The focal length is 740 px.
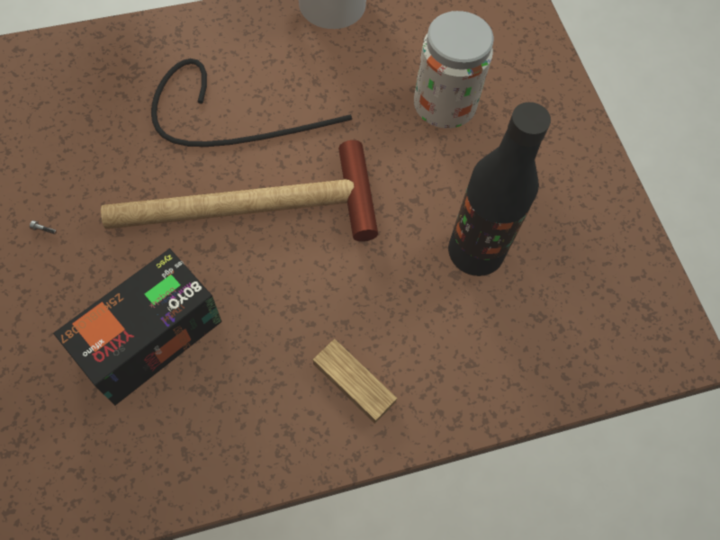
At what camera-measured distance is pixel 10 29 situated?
70.49 inches

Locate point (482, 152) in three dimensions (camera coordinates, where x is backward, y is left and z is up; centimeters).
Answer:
(-83.2, -13.8, 13.2)

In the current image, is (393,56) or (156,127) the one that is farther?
(393,56)

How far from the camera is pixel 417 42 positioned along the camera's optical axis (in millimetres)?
894

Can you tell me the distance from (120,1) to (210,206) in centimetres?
131.1

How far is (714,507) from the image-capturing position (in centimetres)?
138.8

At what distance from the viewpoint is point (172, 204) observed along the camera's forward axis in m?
0.760

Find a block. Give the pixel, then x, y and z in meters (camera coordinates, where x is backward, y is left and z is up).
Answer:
(355, 381), at (-0.700, 0.005, -0.105)

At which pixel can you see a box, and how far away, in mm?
(139, 327), 657 mm

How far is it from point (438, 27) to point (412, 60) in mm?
129

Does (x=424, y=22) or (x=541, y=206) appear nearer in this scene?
(x=541, y=206)

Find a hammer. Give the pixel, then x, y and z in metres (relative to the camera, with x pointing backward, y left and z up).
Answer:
(263, 200), at (-0.768, 0.100, 0.072)

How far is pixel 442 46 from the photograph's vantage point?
0.745 meters

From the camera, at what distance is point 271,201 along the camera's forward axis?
0.769 meters

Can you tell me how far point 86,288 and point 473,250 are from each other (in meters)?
0.387

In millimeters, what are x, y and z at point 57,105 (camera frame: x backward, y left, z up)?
(-835, 341, 185)

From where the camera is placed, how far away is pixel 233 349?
2.377 ft

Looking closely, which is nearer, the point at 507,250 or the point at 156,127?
the point at 507,250

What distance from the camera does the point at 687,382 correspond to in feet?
2.393

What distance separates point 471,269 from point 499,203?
132mm
